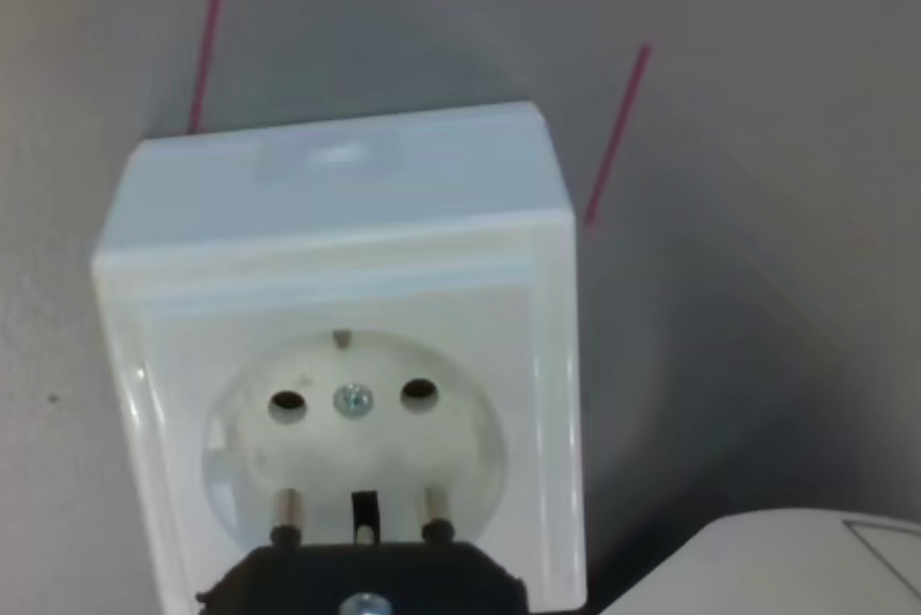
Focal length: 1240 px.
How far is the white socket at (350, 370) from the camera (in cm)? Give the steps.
Physical span ≈ 5.8 cm
Endpoints: (119, 387), (575, 354)
Apparent span = √((575 − 119)² + (387 − 354)²) = 457 px
Depth = focal length × physical span ÷ apparent span = 1240 × 5.8 ÷ 457 = 15.7 cm
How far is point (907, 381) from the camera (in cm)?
21.2
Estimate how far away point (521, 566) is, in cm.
16.8
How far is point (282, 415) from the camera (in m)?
0.18
